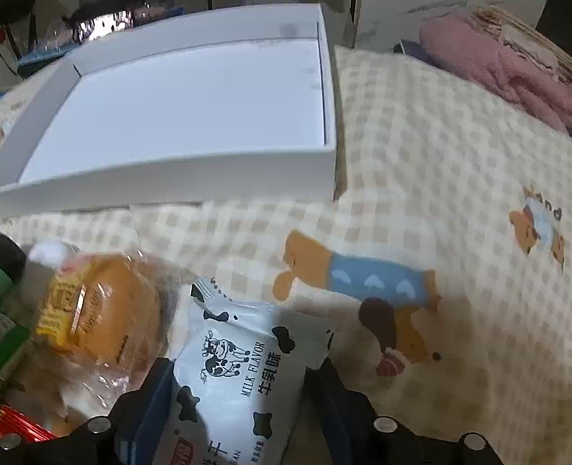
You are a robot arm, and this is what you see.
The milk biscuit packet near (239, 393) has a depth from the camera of 8.9 cm.
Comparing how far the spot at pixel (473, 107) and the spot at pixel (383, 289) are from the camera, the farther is the spot at pixel (473, 107).
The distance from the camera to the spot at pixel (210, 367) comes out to 9.3 cm.
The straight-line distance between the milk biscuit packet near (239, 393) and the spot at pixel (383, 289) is 6.8 cm.
